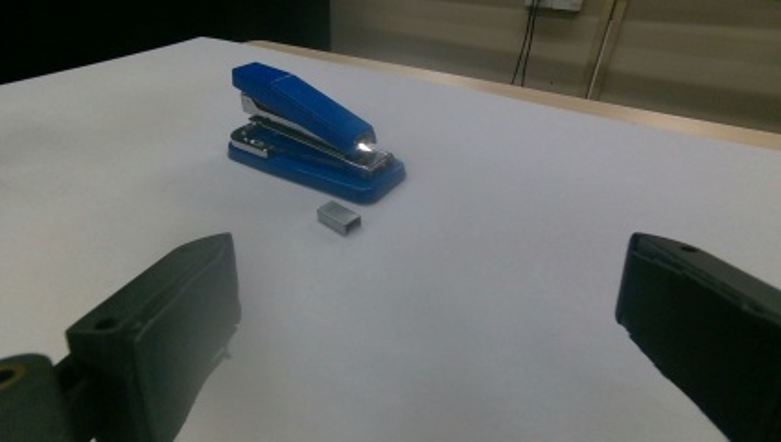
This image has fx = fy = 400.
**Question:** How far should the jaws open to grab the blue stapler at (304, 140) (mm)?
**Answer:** 58 mm

